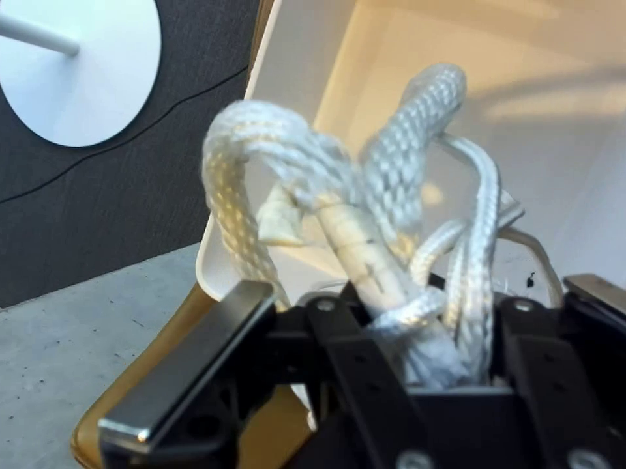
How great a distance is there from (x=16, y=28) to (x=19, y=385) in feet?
3.349

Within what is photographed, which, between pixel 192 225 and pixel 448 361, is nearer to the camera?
pixel 448 361

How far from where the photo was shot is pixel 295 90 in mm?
437

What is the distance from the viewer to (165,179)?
1.392m

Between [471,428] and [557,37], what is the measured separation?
45.3 centimetres

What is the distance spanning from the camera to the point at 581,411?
8.2 cm

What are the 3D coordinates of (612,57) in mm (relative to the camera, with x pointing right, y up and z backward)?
(265, 157, -429)

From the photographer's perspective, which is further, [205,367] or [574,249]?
[574,249]

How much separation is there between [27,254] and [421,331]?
1.706 m

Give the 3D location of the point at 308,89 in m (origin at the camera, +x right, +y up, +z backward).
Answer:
(-0.004, 0.141, -0.463)

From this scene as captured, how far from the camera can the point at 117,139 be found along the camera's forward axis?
4.615ft

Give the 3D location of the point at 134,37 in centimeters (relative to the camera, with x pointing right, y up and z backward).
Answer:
(-49.9, 55.3, -132.9)

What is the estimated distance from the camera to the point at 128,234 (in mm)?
1447

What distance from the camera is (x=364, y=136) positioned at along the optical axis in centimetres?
49.4

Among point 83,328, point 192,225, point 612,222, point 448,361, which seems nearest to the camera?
point 448,361

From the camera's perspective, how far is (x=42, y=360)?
1.906 feet

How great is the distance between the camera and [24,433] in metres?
0.485

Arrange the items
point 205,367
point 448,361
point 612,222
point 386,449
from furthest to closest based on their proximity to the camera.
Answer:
point 612,222 → point 448,361 → point 205,367 → point 386,449

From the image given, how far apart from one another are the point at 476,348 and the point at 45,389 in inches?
22.17

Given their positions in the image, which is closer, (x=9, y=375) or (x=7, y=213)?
(x=9, y=375)

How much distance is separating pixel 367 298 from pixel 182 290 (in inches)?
30.96

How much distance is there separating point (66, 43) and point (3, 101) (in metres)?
0.341

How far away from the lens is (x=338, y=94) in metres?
0.496
